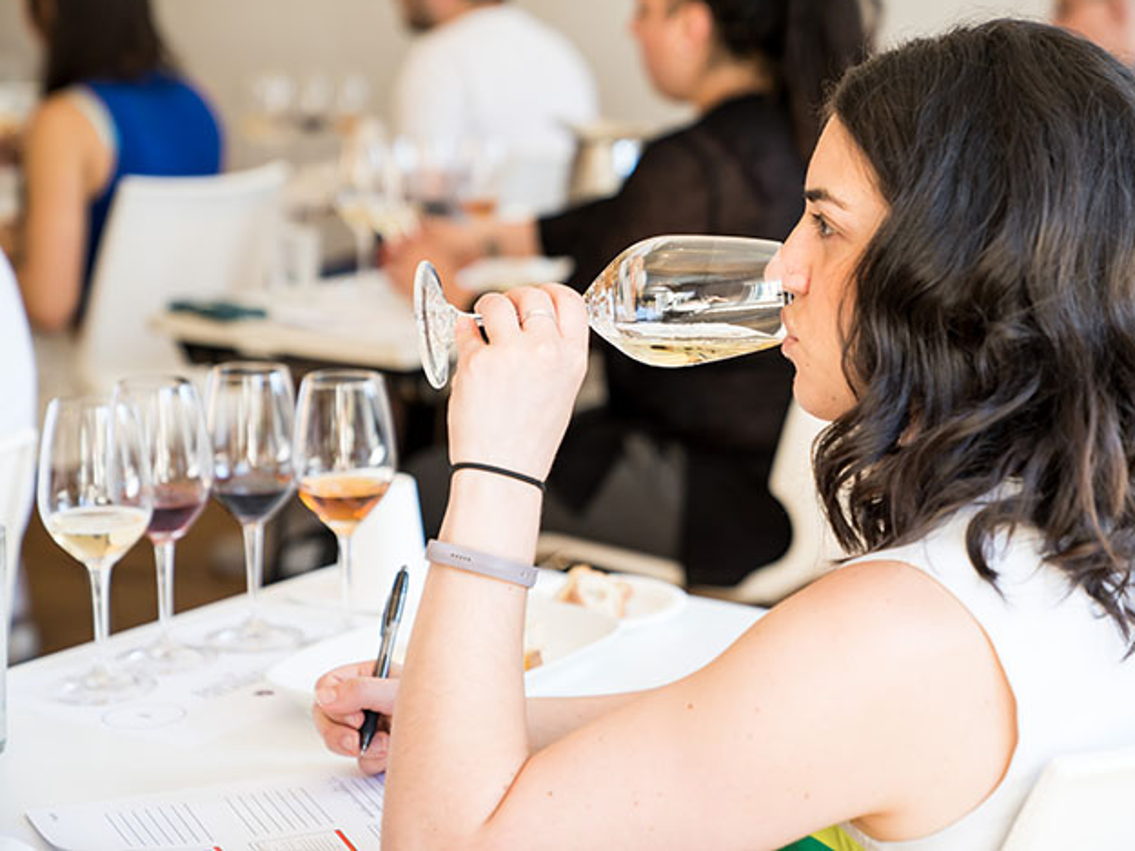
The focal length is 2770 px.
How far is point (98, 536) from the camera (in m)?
1.858
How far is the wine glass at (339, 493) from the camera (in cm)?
197.7
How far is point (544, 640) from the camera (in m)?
1.959
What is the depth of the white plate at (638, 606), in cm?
206.6
